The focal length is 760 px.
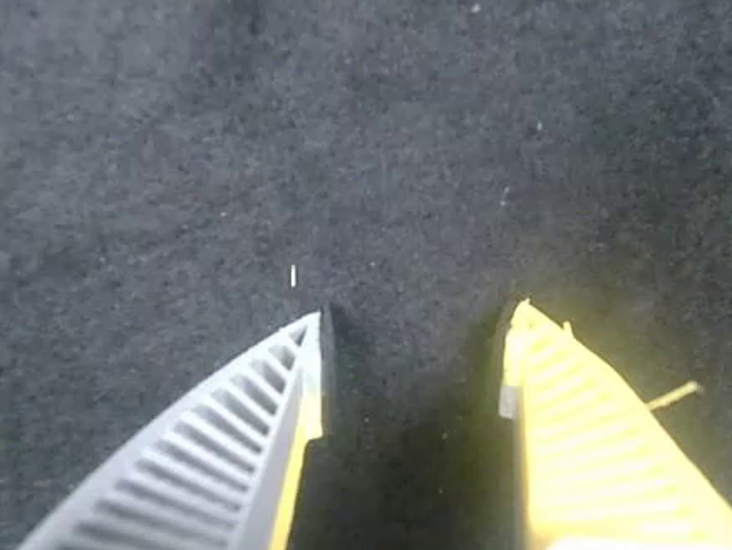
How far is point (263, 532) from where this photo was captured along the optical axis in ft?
0.296

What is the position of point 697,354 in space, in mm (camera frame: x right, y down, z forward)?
(58, 14, 131)

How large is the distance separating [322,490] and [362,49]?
0.243 ft

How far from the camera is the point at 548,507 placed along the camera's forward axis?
0.273ft

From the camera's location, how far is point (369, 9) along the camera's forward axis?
11.1cm

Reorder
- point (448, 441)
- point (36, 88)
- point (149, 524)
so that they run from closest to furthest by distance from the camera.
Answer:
point (149, 524), point (36, 88), point (448, 441)

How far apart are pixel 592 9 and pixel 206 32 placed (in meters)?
0.058

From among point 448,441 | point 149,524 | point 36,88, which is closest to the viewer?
point 149,524

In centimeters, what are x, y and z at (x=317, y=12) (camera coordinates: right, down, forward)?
(-0.7, -3.9, 11.0)

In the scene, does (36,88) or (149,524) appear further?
(36,88)

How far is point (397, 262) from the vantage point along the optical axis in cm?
12.3

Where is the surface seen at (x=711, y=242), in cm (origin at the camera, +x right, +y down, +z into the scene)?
(5.8, -0.5, 12.5)

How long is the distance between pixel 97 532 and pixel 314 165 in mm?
58

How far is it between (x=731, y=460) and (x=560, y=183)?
6.2 cm

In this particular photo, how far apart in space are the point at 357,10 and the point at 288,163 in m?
0.025

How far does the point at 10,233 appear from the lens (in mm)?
119

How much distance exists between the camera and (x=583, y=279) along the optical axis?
125 millimetres

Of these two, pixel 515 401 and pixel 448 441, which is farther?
pixel 448 441

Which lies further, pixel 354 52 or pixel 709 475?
pixel 709 475

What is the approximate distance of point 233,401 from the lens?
105mm

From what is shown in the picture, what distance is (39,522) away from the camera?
5.28 inches

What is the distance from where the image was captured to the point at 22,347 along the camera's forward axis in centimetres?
12.4

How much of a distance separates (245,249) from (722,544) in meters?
0.077
